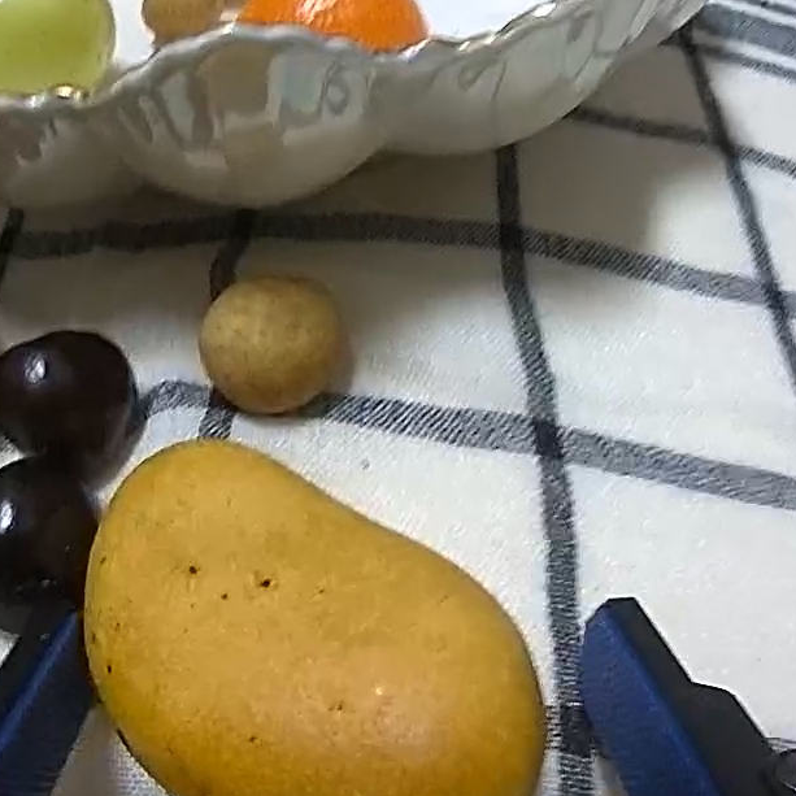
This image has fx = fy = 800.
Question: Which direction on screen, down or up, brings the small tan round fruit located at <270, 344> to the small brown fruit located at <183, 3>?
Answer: up

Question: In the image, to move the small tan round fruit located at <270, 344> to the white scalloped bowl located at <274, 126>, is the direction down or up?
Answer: up

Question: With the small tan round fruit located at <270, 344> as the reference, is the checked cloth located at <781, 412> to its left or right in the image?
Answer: right

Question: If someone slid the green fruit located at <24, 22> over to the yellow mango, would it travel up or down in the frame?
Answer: down

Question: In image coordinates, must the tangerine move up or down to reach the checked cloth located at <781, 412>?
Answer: down

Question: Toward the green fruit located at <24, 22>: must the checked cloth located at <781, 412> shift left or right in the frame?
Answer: left

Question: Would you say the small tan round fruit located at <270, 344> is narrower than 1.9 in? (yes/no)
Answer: yes

